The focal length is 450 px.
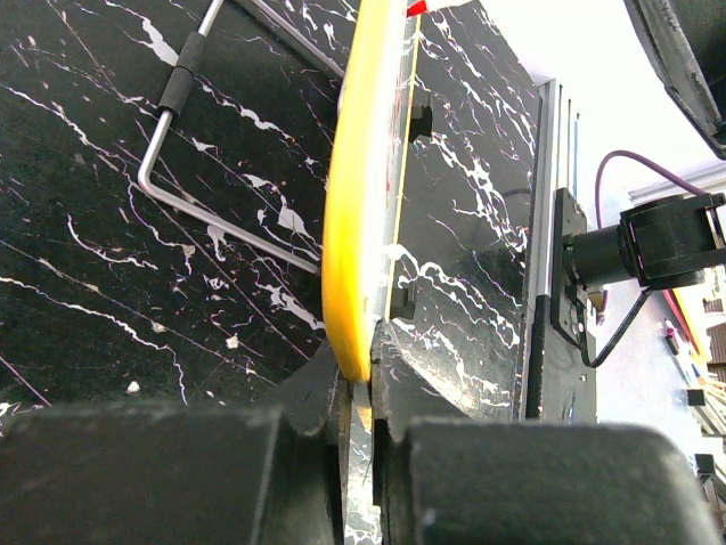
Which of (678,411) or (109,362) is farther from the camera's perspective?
(678,411)

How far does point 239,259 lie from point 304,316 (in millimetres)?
49

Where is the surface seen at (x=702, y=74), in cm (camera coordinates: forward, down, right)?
(13.3, -6.0, 10.3)

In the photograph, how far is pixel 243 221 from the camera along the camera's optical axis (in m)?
0.238

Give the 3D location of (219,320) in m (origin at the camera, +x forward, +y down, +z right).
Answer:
(0.216, 0.024, -0.070)

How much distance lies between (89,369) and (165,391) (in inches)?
1.24

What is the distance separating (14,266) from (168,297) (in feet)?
0.188

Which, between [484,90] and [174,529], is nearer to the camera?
[174,529]

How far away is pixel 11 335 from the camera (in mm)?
160

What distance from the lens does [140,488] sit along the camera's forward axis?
0.099 feet

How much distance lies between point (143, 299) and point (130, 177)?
0.057m

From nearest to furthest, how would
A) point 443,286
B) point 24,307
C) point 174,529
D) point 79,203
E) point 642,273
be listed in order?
point 174,529
point 24,307
point 79,203
point 443,286
point 642,273

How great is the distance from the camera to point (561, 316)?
45.7cm

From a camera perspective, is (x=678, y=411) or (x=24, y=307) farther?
(x=678, y=411)

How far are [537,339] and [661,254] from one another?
143 mm

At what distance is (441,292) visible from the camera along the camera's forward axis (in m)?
0.345

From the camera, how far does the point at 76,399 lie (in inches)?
6.66

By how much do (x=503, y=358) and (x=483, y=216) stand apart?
132 millimetres

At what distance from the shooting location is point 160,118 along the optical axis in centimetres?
21.8

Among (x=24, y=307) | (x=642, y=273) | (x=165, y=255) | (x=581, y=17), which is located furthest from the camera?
(x=581, y=17)

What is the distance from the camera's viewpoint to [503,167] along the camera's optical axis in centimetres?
47.0

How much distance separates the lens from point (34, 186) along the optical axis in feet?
0.576

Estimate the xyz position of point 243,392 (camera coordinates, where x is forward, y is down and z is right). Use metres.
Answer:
(0.216, 0.059, -0.058)
